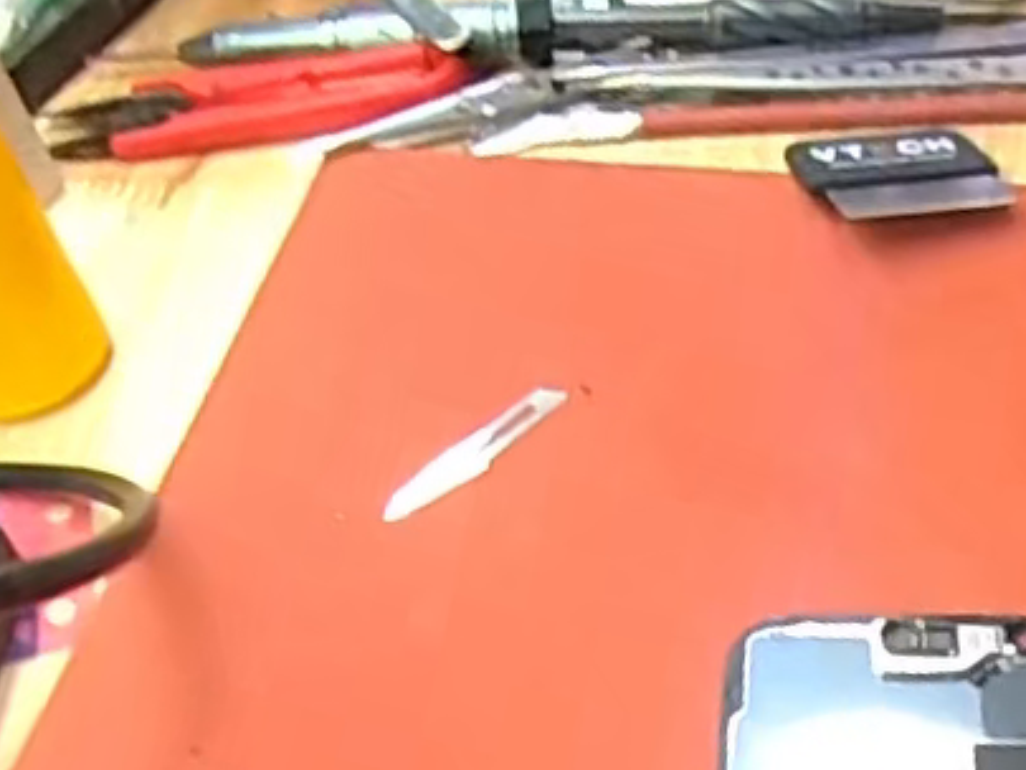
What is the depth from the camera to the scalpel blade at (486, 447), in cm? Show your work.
Edge pixels: (382, 517), (566, 394)
Physical size parallel to the image plane ≈ 4.0 cm
Size in the image = √((566 - 382)² + (517 - 394)²) = 221 px
Focal length ≈ 1420 px
Distance = focal length · physical size / size in the image = 1420 · 4.0 / 221 = 25.7 cm
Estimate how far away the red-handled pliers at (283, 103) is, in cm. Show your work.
Edge pixels: (45, 131), (469, 81)
Physical size parallel to the image plane ≈ 9.8 cm
Size in the image = √((469 - 45)² + (131 - 81)²) = 427 px
Distance = focal length · physical size / size in the image = 1420 · 9.8 / 427 = 32.6 cm
